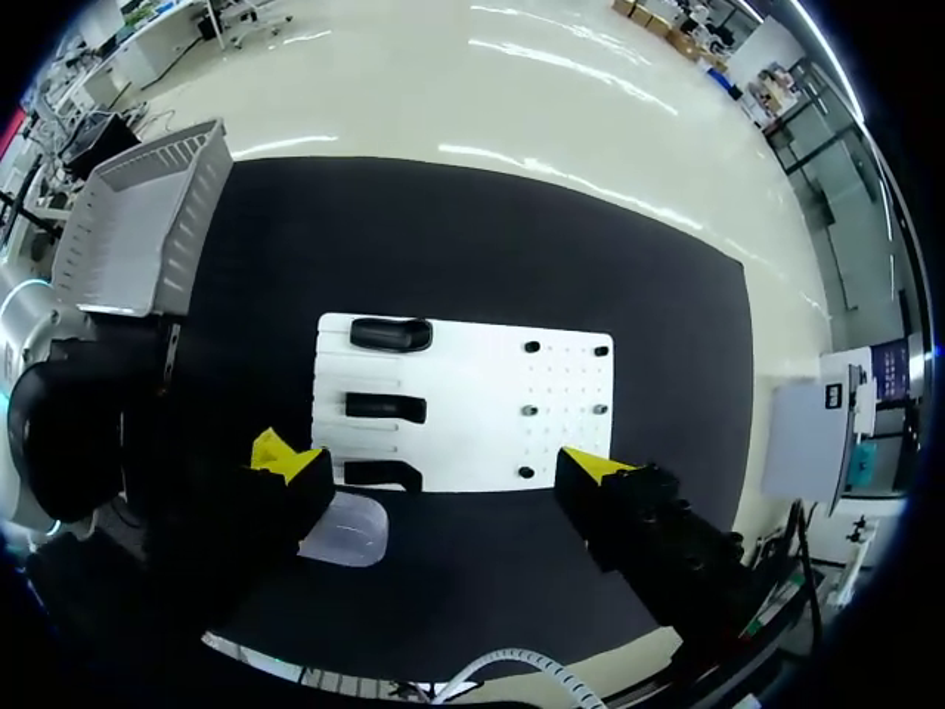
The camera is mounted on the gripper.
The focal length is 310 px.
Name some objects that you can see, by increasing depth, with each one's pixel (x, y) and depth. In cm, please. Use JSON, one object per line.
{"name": "black plastic handle", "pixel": [358, 473], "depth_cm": 23.2}
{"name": "black plastic handle", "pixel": [358, 405], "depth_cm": 23.8}
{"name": "black plastic handle", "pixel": [365, 333], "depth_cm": 24.6}
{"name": "white pegboard", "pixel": [504, 401], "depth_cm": 28.1}

